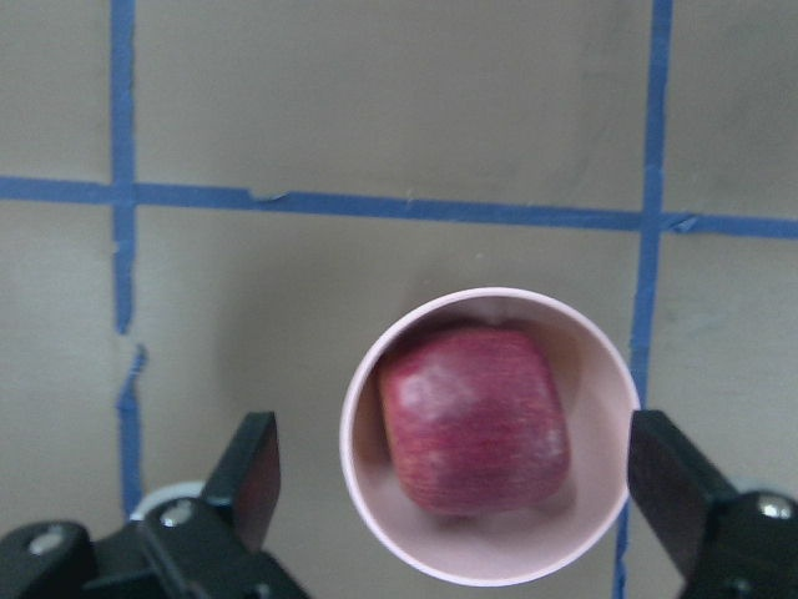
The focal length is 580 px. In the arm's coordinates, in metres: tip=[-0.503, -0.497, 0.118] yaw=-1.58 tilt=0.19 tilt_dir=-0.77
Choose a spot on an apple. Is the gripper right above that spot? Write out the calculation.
Apple: at (471, 411)
Where the gripper would land: (422, 391)
Offset right in the image ≈ 0.018 m
Offset up in the image ≈ -0.007 m
Image right, in the arm's axes = (cos(yaw), sin(yaw)) = (cos(-1.58), sin(-1.58)) = (-0.009, -1.000)
Image up, in the arm's axes = (-sin(yaw), cos(yaw)) = (1.000, -0.009)
Move = offset right * image right + offset up * image up = 0.018 * (-0.009, -1.000) + (-0.007) * (1.000, -0.009) = (-0.007, -0.018) m
New position = tip + move = (-0.503, -0.497) + (-0.007, -0.018) = (-0.510, -0.515) m
Distance to move = sqrt((-0.007)^2 + (-0.018)^2) = 0.019 m
Lined up (within 0.02 m)? 0.019 < 0.02, so yes
